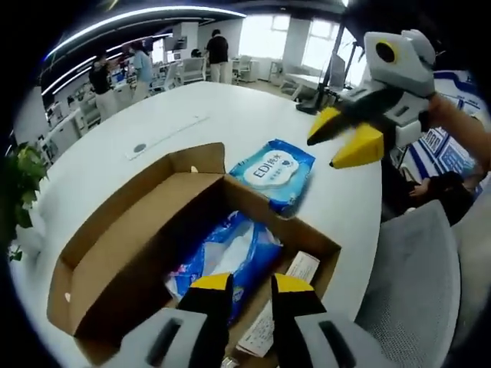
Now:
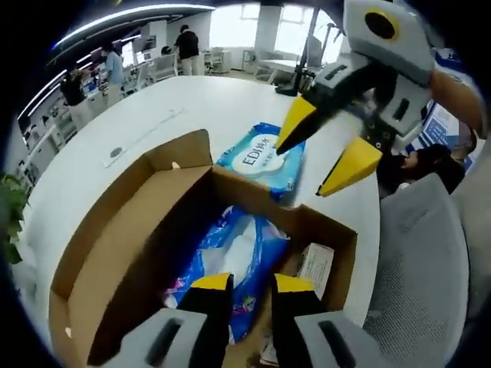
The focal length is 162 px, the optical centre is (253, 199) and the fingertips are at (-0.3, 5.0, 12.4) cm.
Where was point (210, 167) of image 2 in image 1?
[222, 176]
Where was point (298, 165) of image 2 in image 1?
[304, 182]
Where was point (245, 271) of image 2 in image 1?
[238, 266]
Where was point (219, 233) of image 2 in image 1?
[223, 232]
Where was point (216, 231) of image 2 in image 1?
[221, 231]
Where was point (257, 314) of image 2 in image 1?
[244, 306]
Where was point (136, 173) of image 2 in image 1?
[157, 171]
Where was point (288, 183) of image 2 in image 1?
[290, 197]
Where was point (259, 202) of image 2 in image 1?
[262, 211]
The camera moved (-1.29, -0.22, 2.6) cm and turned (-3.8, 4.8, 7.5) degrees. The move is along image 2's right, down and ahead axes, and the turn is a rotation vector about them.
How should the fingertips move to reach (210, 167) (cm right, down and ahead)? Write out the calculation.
Same point in image 1: (222, 176)
Lens distortion: small
With the camera's turn undone = (222, 176) rotated by (3.8, -4.8, -7.5) degrees = (204, 170)
Disparity in x = 204 - 210 = -6 px, too small to triangulate
Depth by eye ≈ 14.8 cm
Right of the camera ≈ -4.1 cm
Down from the camera ≈ -3.1 cm
Offset = (right, down, depth) - fingertips = (-4.1, -3.1, 14.8) - (-0.3, 5.0, 12.4) = (-3.8, -8.1, 2.4) cm
Between the fingers? no
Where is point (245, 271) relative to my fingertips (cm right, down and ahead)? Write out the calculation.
Same point in image 1: (238, 266)
Lens distortion: small
With the camera's turn undone = (238, 266) rotated by (3.8, -4.8, -7.5) degrees = (233, 257)
Disparity in y = 257 - 271 = -14 px
Pixels from centre = 257 - 199 = 58 px
Depth = (focal length * move down - pixels from centre * move ahead) / disparity = (162 * (-0.22) - 58 * 2.6) / (-14) = (-35.64 - 150.8) / (-14) = -186.44 / (-14) = 13.3 cm
Right of the camera ≈ -0.7 cm
Down from the camera ≈ 6.4 cm
Offset = (right, down, depth) - fingertips = (-0.7, 6.4, 13.3) - (-0.3, 5.0, 12.4) = (-0.4, 1.4, 0.9) cm
Between the fingers? maybe
